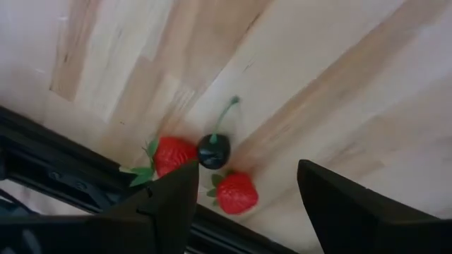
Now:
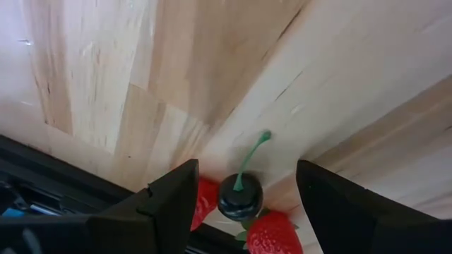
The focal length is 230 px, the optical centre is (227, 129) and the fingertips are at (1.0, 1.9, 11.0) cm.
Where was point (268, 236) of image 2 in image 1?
[233, 187]
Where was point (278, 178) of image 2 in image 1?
[242, 139]
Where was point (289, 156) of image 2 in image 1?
[251, 118]
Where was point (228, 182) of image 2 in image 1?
[205, 139]
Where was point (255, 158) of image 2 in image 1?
[225, 119]
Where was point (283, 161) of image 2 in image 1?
[246, 122]
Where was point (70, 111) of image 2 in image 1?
[79, 78]
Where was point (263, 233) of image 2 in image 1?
[229, 186]
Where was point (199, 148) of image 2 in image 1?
[185, 112]
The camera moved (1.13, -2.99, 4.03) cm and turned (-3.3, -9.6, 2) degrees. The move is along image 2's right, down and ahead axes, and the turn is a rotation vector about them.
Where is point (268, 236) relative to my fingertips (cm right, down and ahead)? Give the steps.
Same point in image 1: (233, 187)
Lens distortion: small
Without the rotation = (233, 187) rotated by (3.3, 9.6, -2) degrees = (274, 173)
Parallax in y = 173 - 236 = -63 px
Pixels from centre = 173 - 129 = 44 px
Depth = (focal length * move down - pixels from centre * move ahead) / parallax = (230 * (-2.99) - 44 * 4.03) / (-63) = (-687.7 - 177.32) / (-63) = -865.02 / (-63) = 13.7 cm
Right of the camera = (x - centre x) * depth / focal length = (268 - 227) * 13.7 / 230 = 2.4 cm
Down from the camera = (y - centre y) * depth / focal length = (236 - 129) * 13.7 / 230 = 6.4 cm
Offset = (right, down, depth) - fingertips = (2.4, 6.4, 13.7) - (1.0, 1.9, 11.0) = (1.4, 4.5, 2.7) cm
Would the fingertips close on that exact spot? no
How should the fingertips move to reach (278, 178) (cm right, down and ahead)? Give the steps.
Same point in image 1: (242, 139)
Lens distortion: small
Without the rotation = (242, 139) rotated by (3.3, 9.6, -2) degrees = (282, 125)
Parallax in y = 125 - 178 = -53 px
Pixels from centre = 125 - 129 = -4 px
Depth = (focal length * move down - pixels from centre * move ahead) / parallax = (230 * (-2.99) - (-4) * 4.03) / (-53) = (-687.7 - (-16.12)) / (-53) = -671.58 / (-53) = 12.7 cm
Right of the camera = (x - centre x) * depth / focal length = (278 - 227) * 12.7 / 230 = 2.8 cm
Down from the camera = (y - centre y) * depth / focal length = (178 - 129) * 12.7 / 230 = 2.7 cm
Offset = (right, down, depth) - fingertips = (2.8, 2.7, 12.7) - (1.0, 1.9, 11.0) = (1.8, 0.8, 1.7) cm
Would the fingertips close on that exact spot? maybe
